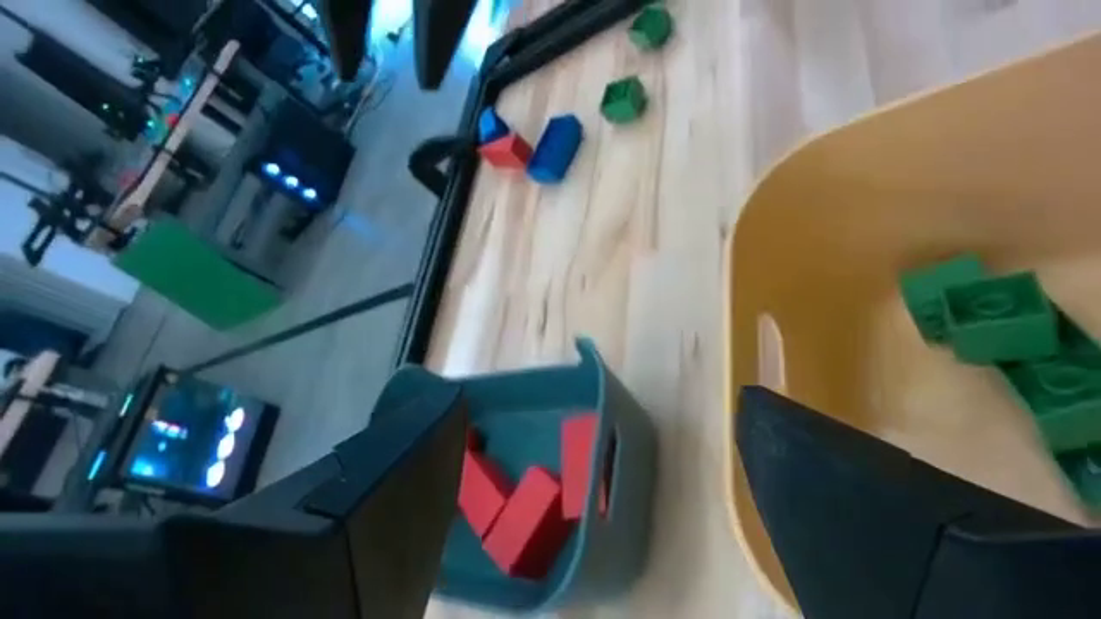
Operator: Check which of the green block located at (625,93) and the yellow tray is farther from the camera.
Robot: the green block
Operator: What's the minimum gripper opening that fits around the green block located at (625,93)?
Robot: 4.1 centimetres
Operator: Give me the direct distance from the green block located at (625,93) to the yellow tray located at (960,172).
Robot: 32.2 centimetres
